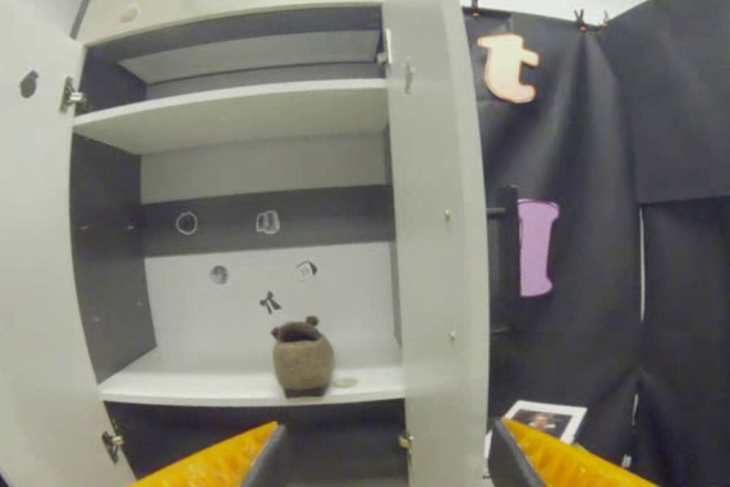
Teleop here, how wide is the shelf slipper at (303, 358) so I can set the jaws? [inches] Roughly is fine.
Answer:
about 3 inches
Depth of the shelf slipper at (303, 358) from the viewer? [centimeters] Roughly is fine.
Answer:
about 51 centimeters
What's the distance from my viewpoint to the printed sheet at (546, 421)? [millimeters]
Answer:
about 766 millimeters
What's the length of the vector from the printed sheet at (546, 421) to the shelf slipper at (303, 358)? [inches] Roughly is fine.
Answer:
about 23 inches
